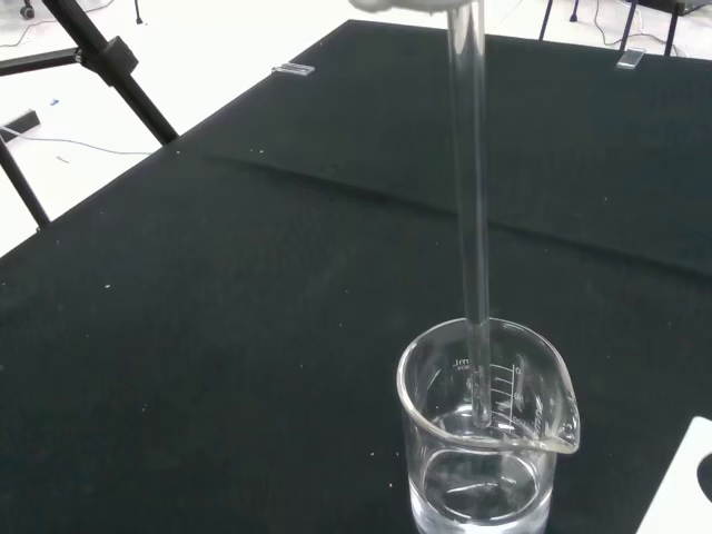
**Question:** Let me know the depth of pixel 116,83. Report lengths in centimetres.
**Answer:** I'd say 63.2 centimetres.

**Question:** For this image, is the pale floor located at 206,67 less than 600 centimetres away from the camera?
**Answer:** Yes

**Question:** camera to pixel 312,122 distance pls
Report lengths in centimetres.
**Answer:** I'd estimate 64.9 centimetres.

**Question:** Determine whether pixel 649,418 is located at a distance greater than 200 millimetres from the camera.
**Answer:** Yes

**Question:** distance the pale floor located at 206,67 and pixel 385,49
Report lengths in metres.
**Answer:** approx 1.934 metres

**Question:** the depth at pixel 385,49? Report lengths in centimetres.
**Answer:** About 76.7 centimetres.

